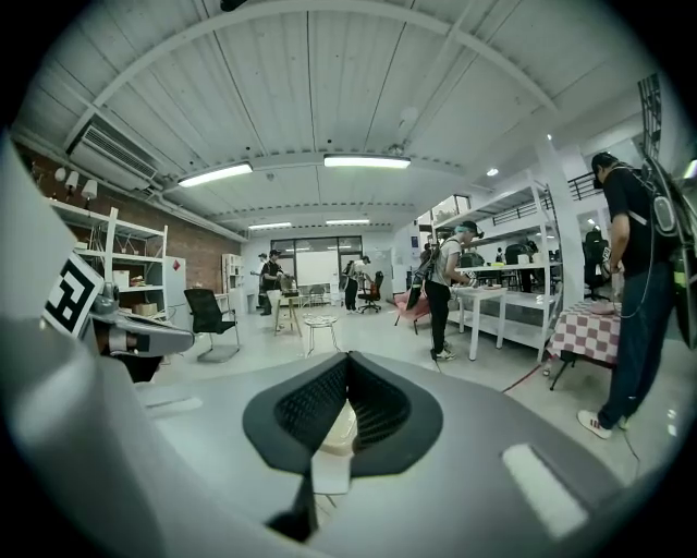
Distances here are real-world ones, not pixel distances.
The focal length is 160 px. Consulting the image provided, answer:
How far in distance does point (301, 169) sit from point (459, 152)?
257.2cm

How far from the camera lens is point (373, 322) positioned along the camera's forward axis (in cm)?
323.2

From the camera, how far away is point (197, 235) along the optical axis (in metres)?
3.060

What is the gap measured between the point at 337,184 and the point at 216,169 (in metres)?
2.084

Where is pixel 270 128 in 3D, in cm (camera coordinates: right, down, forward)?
(-94.4, -170.3, 149.7)

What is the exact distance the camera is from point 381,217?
461.8cm

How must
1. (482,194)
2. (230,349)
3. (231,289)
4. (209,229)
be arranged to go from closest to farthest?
(230,349), (209,229), (231,289), (482,194)

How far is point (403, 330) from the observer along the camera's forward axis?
8.485ft

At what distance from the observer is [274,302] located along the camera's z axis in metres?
2.704

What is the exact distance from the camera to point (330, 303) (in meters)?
4.878

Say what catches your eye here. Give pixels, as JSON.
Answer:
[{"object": "tub", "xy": [337, 425]}]

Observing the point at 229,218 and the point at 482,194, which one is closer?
the point at 229,218

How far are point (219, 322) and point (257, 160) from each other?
2.247 meters

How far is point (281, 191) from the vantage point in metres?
3.004

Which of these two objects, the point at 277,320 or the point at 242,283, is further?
the point at 242,283

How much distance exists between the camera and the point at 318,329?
296.8cm

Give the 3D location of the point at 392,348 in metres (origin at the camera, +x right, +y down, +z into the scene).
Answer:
(0.570, 1.032, 2.018)

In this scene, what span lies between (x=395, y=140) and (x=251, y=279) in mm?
4917
